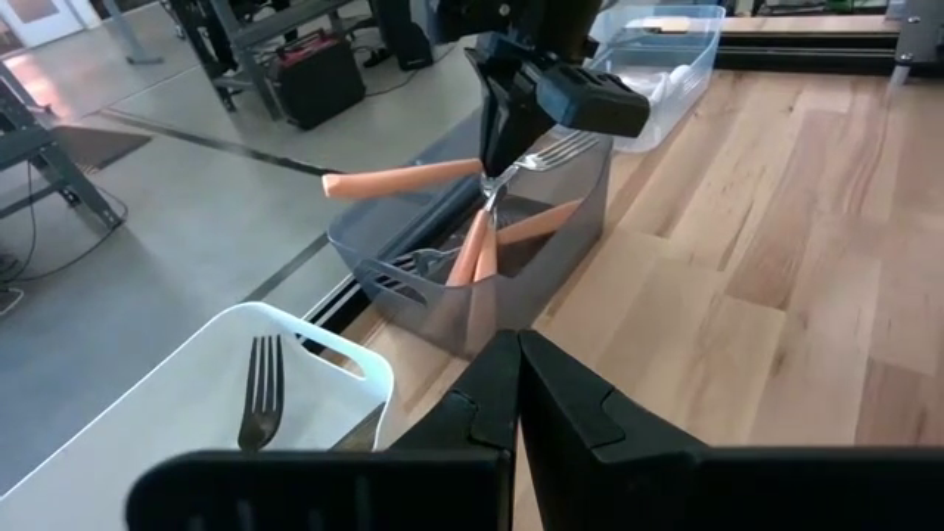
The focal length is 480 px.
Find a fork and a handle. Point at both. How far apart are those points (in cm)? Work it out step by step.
Fork: pixel (263, 407), depth ≈ 28.5 cm
Handle: pixel (378, 183), depth ≈ 29.7 cm
Offset in the image plane ≈ 15.2 cm
Depth offset = 29.7 - 28.5 = 1.2 cm
Distance = √(offset in the image plane² + depth offset²) = √(15.2² + 1.2²) = 15.2 cm
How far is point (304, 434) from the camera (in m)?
0.305
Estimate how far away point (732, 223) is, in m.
0.381
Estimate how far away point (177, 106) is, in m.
3.728
